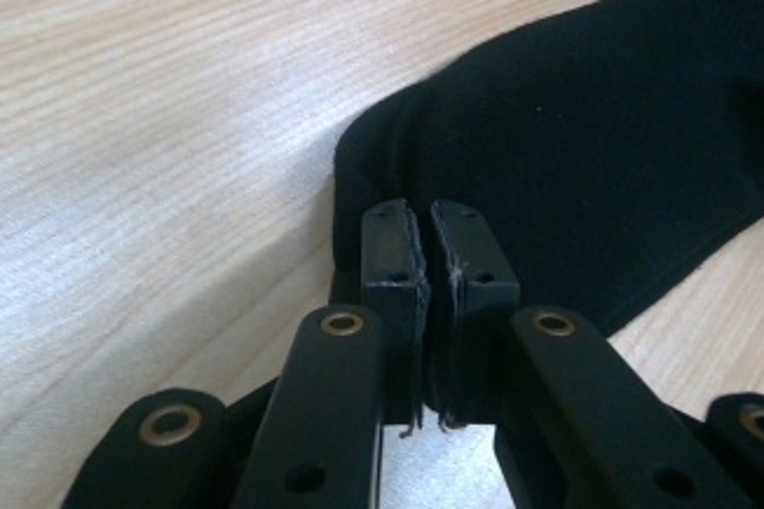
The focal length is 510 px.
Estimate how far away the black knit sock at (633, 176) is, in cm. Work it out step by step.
Actual size ≈ 8.9 cm
Endpoints: (558, 17), (681, 278)
Size in the image = sqrt((681 - 558)^2 + (278 - 17)^2) = 289 px
Depth = focal length * actual size / size in the image = 510 * 8.9 / 289 = 15.7 cm
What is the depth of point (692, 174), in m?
0.155
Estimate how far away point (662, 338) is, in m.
0.138
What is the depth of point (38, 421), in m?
0.090
